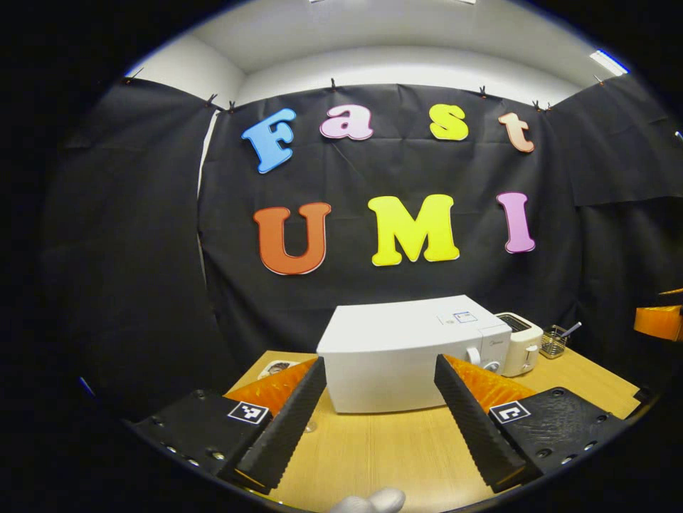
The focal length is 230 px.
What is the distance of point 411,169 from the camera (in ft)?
2.650

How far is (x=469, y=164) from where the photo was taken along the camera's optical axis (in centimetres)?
77.6

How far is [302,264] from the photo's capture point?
846 mm

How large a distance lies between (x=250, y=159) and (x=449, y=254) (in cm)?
95.0

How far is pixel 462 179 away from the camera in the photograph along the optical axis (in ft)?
2.575

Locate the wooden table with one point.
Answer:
(387, 449)

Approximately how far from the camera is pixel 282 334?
85.1 cm

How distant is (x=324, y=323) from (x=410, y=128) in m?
0.970

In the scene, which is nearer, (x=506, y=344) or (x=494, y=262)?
(x=506, y=344)

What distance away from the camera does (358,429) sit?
367 millimetres

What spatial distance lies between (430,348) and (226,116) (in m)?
1.337

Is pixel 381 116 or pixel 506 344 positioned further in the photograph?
pixel 381 116

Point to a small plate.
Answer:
(277, 368)

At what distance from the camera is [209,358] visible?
2.480ft

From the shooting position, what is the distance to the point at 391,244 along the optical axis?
82.6 centimetres

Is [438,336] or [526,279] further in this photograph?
[526,279]

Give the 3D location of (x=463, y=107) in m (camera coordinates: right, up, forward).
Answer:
(0.536, 0.830, 0.754)

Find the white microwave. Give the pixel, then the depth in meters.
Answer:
(394, 356), 0.370 meters

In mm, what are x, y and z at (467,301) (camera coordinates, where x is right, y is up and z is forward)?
(336, -139, 536)

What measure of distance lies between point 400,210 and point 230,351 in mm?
1000
